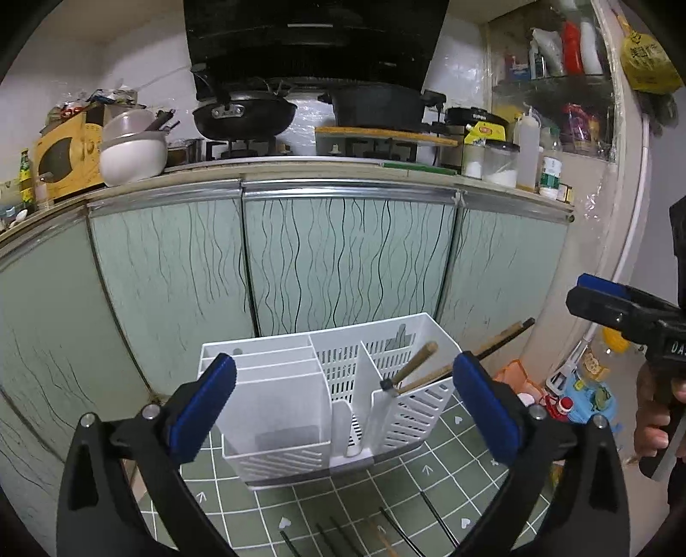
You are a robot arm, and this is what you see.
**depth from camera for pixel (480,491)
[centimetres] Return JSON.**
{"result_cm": 23.3}

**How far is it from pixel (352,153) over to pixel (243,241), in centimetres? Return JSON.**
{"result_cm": 46.3}

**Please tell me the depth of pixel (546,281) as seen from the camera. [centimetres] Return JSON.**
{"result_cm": 64.4}

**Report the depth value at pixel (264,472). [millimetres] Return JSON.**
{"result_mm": 218}

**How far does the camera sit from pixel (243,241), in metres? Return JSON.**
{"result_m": 0.507}

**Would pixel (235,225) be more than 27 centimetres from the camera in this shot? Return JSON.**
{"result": true}

